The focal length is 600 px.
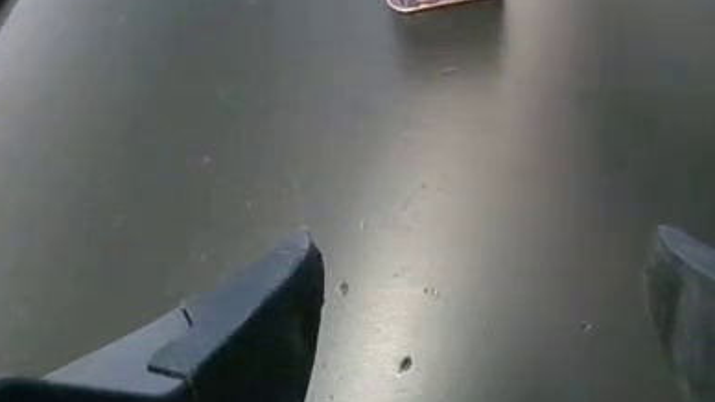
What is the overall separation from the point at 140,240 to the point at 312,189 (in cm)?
9.0

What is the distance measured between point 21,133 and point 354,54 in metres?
0.194

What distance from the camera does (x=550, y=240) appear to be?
26.8 centimetres

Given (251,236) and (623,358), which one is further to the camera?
(251,236)

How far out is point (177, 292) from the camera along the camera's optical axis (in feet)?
0.992

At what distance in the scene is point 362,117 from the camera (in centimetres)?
31.0

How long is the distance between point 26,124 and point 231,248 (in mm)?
152

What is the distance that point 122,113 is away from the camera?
34.5 cm

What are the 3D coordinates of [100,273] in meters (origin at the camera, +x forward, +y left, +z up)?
(0.316, 0.126, -0.035)

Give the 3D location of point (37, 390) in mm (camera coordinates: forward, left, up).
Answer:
(42, 21, -12)

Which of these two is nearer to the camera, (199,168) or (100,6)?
(199,168)

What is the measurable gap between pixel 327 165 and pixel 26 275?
0.162 metres

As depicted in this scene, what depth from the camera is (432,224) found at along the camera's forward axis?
0.283 metres

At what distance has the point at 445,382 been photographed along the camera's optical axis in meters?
0.260

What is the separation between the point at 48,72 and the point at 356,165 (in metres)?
0.200

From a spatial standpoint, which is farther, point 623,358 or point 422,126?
point 422,126

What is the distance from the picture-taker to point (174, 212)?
0.317 meters

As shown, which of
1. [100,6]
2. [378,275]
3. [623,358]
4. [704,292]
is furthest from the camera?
[100,6]

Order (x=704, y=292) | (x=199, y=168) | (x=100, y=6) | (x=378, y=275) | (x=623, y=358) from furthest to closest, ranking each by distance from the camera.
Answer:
(x=100, y=6) > (x=199, y=168) > (x=378, y=275) > (x=623, y=358) > (x=704, y=292)

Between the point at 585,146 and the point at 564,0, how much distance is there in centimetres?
8.6

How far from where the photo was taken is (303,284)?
9.3cm

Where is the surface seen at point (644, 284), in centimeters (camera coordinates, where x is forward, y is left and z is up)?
(25.2, -12.6, -3.7)

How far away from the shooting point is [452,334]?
265mm
